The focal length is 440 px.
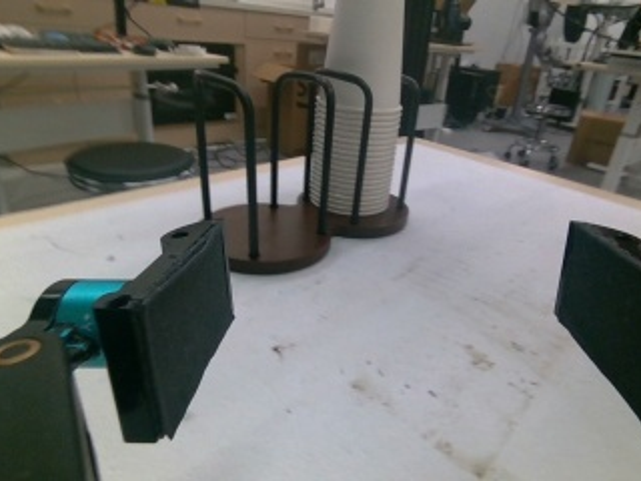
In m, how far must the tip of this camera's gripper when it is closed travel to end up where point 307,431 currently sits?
0.12

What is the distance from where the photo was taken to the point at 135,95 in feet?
6.10

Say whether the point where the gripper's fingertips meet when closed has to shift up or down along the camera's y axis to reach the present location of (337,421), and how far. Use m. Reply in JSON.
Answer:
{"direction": "down", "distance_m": 0.078}

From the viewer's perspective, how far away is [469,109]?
3.59 meters

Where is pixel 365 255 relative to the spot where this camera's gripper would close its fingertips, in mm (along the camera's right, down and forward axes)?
(19, 5, 242)

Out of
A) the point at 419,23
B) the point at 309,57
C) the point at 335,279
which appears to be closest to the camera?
the point at 335,279

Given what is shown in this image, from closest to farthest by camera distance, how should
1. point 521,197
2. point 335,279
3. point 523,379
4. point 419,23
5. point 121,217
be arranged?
point 523,379, point 335,279, point 121,217, point 521,197, point 419,23

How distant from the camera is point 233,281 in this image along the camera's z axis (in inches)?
12.17

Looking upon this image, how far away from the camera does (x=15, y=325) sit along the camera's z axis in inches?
10.03

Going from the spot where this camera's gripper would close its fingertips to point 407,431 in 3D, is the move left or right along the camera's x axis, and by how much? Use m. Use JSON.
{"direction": "right", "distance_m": 0.022}

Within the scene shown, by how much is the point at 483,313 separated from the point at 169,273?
258 mm

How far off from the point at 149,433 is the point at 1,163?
105.03 inches

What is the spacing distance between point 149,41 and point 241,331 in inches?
66.52

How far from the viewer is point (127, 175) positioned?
43.44 inches

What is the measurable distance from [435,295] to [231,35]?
2.78 m

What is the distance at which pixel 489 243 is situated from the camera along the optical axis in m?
0.39

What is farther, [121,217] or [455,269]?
[121,217]

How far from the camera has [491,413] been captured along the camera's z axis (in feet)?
0.69

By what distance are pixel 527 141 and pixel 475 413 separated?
12.115 feet

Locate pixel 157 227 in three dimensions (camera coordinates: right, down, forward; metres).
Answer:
(-0.136, -0.011, 0.375)

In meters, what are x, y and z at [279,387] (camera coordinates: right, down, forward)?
(-0.020, 0.075, 0.223)

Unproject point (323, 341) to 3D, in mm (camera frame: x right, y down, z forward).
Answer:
(2, 59, 256)

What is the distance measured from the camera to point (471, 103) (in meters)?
3.56

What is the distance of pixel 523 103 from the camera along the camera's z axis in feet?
12.79

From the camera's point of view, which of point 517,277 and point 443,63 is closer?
point 517,277

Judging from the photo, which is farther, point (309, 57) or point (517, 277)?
point (309, 57)

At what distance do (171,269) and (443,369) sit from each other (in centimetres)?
19.9
